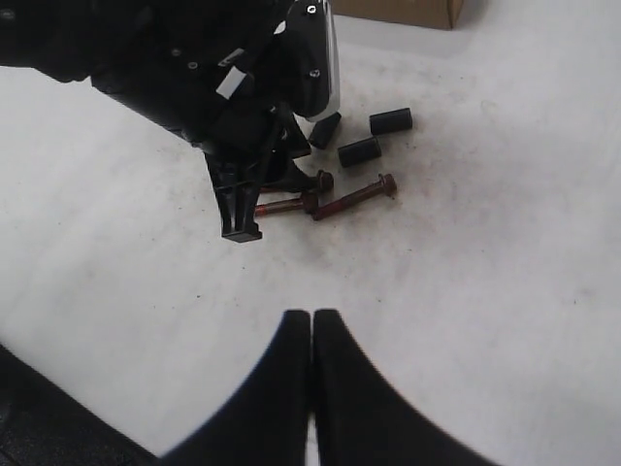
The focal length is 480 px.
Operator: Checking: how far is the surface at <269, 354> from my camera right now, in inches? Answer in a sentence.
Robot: From the viewpoint of this photo, the surface at <269, 354> is 3.6 inches away.
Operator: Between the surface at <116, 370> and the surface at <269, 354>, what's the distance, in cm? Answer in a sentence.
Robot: The straight-line distance between the surface at <116, 370> and the surface at <269, 354> is 38.0 centimetres.
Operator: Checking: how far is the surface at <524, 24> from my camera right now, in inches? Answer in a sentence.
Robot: The distance from the camera to the surface at <524, 24> is 15.7 inches.
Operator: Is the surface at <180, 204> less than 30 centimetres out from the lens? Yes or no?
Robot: No
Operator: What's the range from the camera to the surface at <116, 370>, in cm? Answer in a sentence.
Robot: Looking through the camera, the surface at <116, 370> is about 41.7 centimetres away.
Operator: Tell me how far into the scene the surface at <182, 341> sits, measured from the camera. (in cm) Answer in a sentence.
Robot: Relative to the camera, the surface at <182, 341> sits at a depth of 40.6 centimetres.
